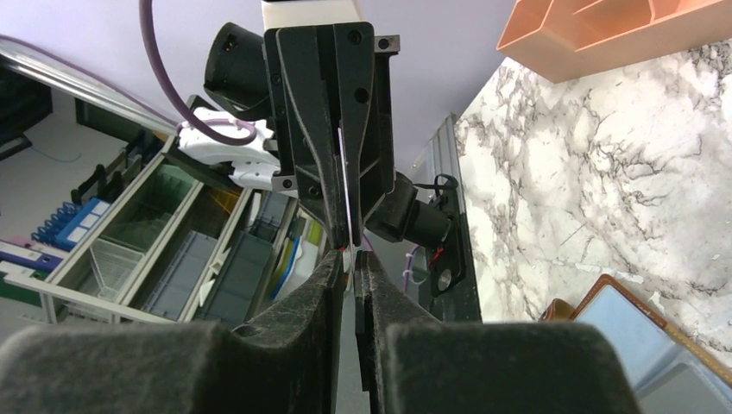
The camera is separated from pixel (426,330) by 0.033 m.
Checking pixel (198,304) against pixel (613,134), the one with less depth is pixel (613,134).
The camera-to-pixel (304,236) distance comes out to 2.560 m.
